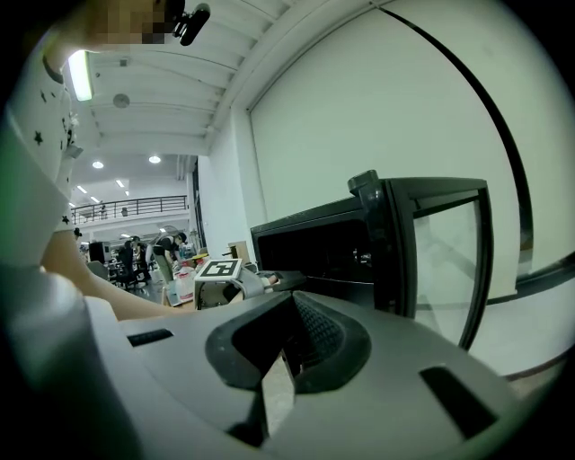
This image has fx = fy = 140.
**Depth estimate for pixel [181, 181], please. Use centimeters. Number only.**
513.1

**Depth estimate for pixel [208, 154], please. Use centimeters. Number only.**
207.6

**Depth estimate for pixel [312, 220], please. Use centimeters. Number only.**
23.7

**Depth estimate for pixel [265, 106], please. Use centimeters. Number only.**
115.7

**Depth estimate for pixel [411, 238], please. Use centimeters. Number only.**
9.3

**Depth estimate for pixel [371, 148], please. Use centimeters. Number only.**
59.0

